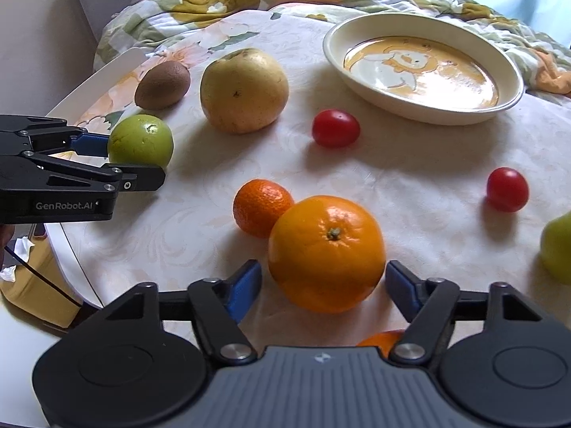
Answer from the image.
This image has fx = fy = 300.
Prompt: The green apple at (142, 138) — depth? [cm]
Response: 17.5 centimeters

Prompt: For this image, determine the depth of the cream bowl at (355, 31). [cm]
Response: 28.3 centimeters

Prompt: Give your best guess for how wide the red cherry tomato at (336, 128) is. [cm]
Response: 3.4 centimeters

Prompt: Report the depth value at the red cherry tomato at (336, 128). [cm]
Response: 19.9 centimeters

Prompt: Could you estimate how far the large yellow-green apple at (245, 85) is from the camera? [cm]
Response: 19.0 centimeters

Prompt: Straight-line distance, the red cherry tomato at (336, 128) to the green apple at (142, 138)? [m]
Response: 0.137 meters

